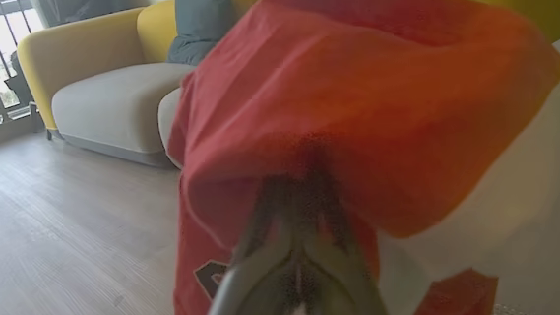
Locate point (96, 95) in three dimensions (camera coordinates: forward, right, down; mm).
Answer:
(2037, -758, -258)

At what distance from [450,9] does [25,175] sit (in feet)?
8.123

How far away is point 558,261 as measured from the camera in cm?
41.2

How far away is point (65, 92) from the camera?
7.666ft

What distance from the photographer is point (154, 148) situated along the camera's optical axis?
1.800 meters

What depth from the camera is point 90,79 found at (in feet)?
7.695

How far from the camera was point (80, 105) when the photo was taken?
7.115 ft

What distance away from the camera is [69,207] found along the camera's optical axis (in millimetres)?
1801

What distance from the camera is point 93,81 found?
2.313 m

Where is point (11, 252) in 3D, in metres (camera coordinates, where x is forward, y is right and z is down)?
(1.563, -0.833, 0.293)

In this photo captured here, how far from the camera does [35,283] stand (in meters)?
1.345

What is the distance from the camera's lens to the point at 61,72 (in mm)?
2490

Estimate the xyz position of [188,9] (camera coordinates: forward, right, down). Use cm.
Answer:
(207.9, -39.7, -64.3)
